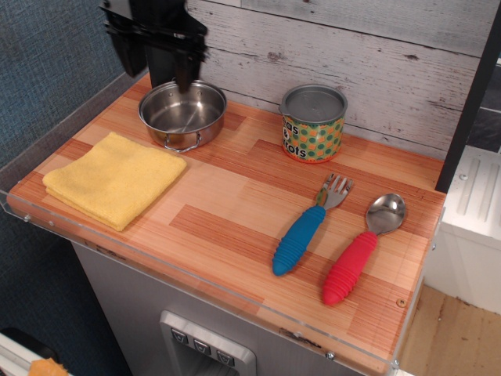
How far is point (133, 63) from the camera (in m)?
0.450
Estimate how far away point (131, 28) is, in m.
0.428
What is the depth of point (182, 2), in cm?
41.8
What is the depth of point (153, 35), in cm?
42.1
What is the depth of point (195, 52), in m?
0.409
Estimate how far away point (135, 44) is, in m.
0.448
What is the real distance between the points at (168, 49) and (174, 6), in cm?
3.6
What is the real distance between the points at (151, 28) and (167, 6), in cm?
2.3
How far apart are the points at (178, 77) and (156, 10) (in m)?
0.062
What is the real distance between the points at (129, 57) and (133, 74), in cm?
1.9
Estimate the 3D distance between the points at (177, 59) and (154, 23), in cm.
3.5
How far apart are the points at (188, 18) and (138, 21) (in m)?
0.041
